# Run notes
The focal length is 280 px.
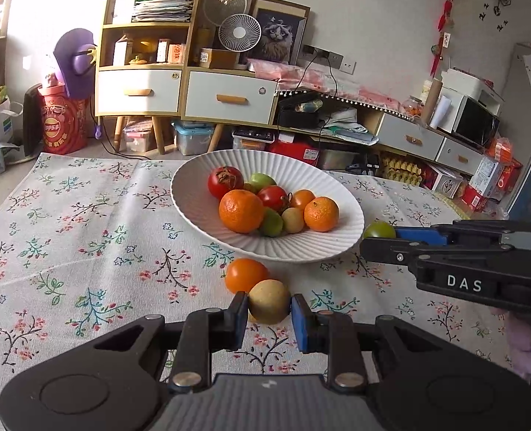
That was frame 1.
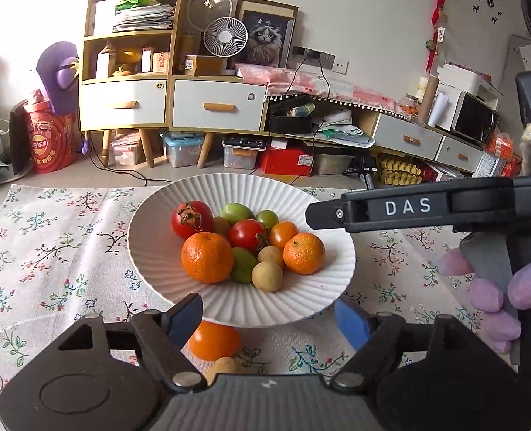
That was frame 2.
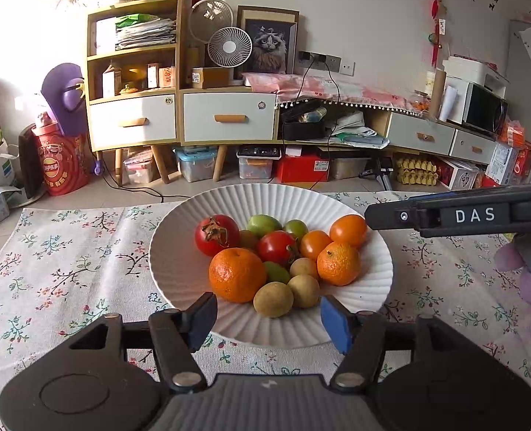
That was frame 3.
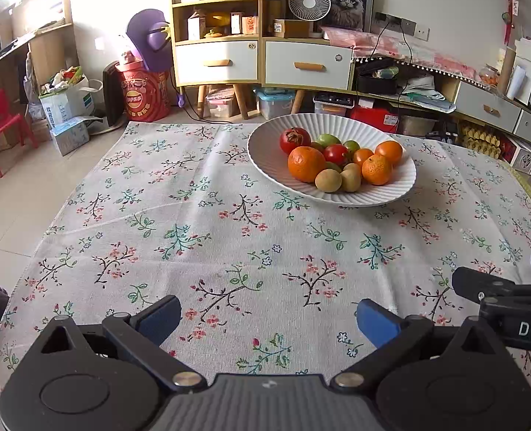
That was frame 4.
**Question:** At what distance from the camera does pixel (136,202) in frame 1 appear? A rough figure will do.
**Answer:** 29cm

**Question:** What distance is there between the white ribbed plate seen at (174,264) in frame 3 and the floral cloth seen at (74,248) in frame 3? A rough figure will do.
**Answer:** 15cm

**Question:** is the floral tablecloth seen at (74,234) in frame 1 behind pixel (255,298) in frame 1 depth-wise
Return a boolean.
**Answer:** true

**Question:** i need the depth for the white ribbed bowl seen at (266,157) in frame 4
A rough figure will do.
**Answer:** 32cm

